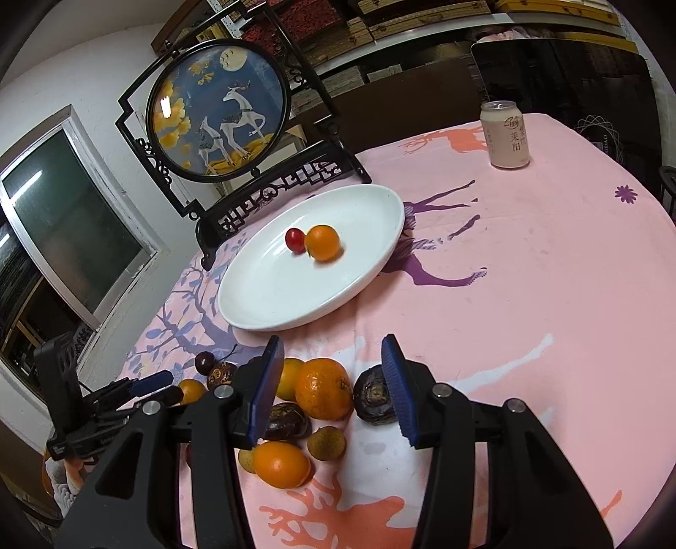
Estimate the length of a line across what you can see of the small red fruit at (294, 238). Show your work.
True size ≈ 3.5 cm
Opposite edges: (294, 227), (295, 253)
Size in the image = √((295 − 294)² + (253 − 227)²) = 26 px
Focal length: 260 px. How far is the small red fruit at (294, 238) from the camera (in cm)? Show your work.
Distance from the camera = focal length × true size ÷ size in the image = 260 × 3.5 ÷ 26 = 35.0 cm
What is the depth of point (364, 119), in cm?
99.8
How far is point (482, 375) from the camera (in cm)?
14.2
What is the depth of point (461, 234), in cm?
24.1
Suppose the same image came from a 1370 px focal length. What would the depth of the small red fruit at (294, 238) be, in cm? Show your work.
Distance from the camera = focal length × true size ÷ size in the image = 1370 × 3.5 ÷ 26 = 184.4 cm
